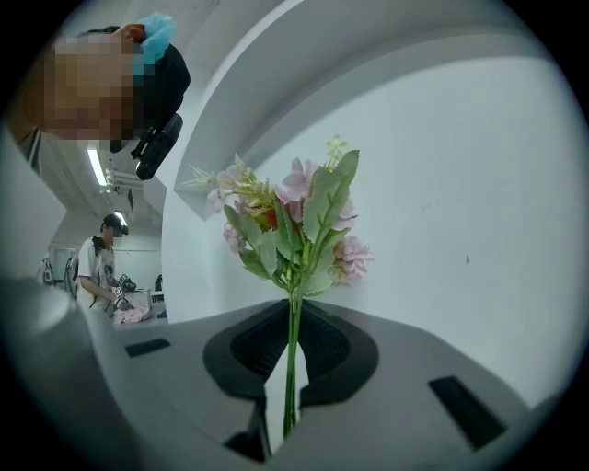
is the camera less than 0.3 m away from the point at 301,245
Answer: yep
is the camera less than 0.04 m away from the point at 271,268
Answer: nope
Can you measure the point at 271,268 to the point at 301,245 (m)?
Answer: 0.03 m
